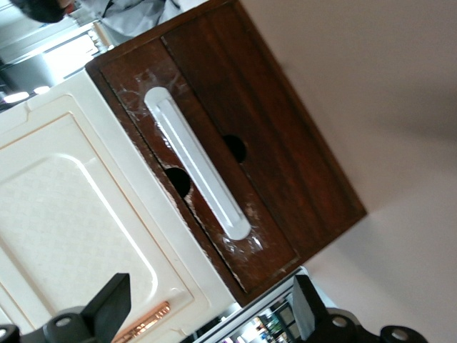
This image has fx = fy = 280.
Measured against the claw, the long white bar handle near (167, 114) lies left.
Along the tool axis, the long white bar handle sits beyond the tool tip by 15.5 cm.
